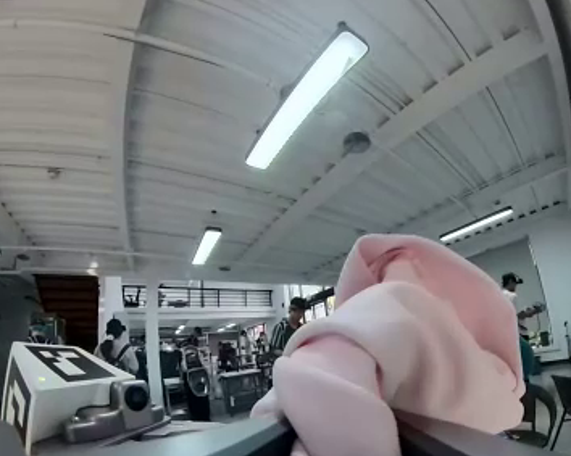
the point at (281, 105) depth (from camera) (m): 1.50
the point at (379, 202) distance from viewpoint (m): 3.11
the point at (433, 153) depth (from camera) (m): 2.26
range to the point at (300, 198) (m): 2.95
the point at (158, 195) camera depth (m): 2.73
farther of the point at (416, 87) and the point at (481, 255): point at (481, 255)
real distance the point at (379, 202) to the point at (481, 255) (m): 2.79
true distance the point at (433, 153) to the point at (281, 105) (m): 1.70
